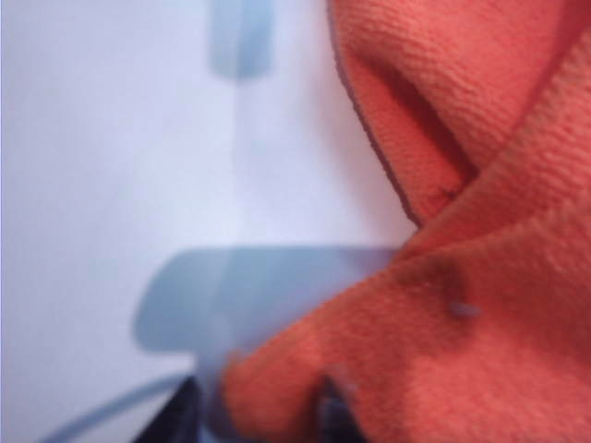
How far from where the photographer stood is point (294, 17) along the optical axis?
13.2cm

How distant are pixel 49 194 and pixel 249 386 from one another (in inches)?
3.08

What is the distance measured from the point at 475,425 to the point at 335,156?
7.7 centimetres

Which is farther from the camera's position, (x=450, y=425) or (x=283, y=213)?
(x=283, y=213)

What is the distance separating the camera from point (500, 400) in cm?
9.6

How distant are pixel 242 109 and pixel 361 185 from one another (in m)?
0.043

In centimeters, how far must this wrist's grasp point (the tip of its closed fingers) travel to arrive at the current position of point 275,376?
0.4

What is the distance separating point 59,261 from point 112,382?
1.41 inches

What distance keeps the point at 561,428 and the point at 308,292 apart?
0.067 m

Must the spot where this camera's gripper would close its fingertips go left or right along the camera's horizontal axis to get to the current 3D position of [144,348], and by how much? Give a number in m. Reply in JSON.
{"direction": "left", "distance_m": 0.032}

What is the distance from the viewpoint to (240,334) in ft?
0.371

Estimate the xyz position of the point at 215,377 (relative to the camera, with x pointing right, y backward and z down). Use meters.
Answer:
(-0.022, -0.111, 0.041)

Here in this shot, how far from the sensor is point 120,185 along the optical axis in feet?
0.397

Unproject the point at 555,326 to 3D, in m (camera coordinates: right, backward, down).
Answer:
(0.054, -0.090, 0.023)

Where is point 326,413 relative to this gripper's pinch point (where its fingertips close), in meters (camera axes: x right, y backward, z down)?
(0.014, 0.011, 0.002)

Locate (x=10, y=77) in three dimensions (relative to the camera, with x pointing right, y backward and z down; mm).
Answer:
(-88, -127, -43)

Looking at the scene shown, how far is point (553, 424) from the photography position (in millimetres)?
96

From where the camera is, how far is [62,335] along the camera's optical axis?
0.112m

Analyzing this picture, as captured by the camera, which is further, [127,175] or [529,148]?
[127,175]

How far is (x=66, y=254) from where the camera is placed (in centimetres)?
11.6

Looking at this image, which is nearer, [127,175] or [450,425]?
[450,425]

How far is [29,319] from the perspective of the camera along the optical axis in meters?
0.112

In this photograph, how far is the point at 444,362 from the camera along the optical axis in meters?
0.099

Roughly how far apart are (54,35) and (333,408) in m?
0.134
